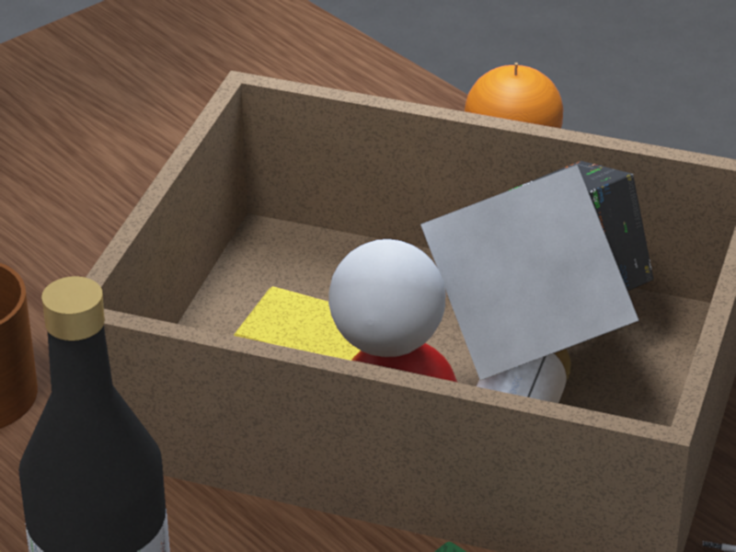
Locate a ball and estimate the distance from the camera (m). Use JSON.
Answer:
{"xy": [386, 298], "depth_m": 1.330}

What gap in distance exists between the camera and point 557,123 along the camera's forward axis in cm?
166.5

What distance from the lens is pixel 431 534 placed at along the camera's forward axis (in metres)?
1.363

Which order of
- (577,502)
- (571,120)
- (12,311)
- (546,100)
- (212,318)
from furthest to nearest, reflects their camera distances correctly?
(571,120) → (546,100) → (212,318) → (12,311) → (577,502)

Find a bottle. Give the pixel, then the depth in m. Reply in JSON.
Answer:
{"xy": [88, 443], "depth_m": 1.105}

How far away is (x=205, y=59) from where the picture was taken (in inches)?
71.46

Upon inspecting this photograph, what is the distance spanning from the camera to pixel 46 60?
1.814 m

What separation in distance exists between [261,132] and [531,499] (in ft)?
1.320

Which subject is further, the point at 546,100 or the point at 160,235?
the point at 546,100

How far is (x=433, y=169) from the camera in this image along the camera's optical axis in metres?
1.555

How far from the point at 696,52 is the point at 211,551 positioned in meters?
1.788

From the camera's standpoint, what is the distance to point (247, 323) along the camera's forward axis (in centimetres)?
148.5

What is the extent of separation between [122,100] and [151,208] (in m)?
0.343

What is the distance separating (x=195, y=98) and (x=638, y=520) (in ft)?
2.068

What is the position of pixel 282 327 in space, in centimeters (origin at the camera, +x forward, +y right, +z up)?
(148.1, -5.9, -3.6)

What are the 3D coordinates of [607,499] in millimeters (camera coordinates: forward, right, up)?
(1297, 145, -135)

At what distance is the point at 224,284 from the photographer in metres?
1.565

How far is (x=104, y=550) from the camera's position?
113.1 centimetres

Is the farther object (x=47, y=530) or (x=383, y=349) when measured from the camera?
(x=383, y=349)
